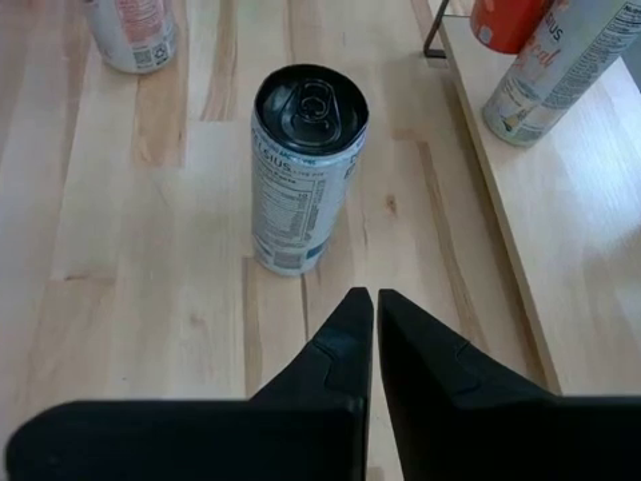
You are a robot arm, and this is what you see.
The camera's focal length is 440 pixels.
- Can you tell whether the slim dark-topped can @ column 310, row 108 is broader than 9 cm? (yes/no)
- No.
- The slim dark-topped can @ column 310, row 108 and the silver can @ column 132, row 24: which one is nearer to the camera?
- That's the slim dark-topped can.
